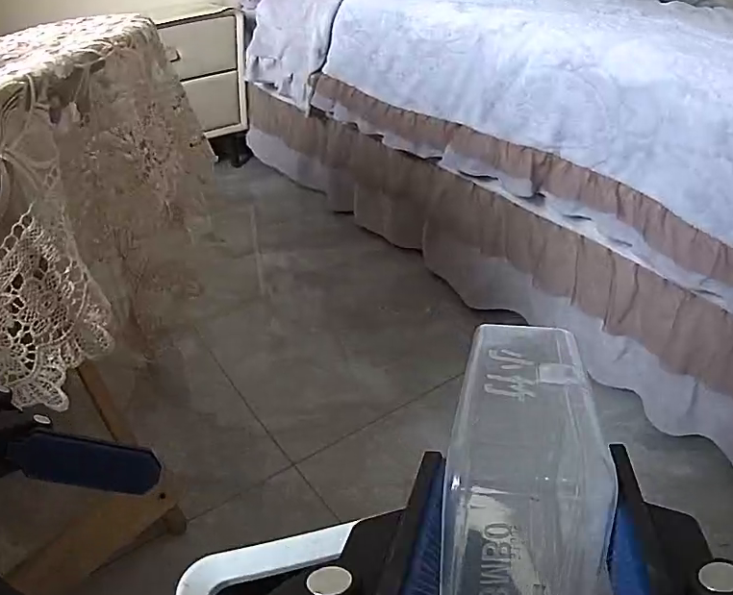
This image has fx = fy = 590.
Along the viewing direction, how far away is point column 634, row 402 (cm)? Round it. Use a full sentence. In camera coordinates, point column 634, row 402 has a depth of 77 cm.
Along the viewing direction, how far away is point column 302, row 508 (cm)? Round it. Use a full sentence. In camera coordinates, point column 302, row 508 has a depth of 68 cm.
Along the viewing direction, how far away is point column 234, row 358 (cm)? Round it. Use a full sentence. In camera coordinates, point column 234, row 358 has a depth of 93 cm.
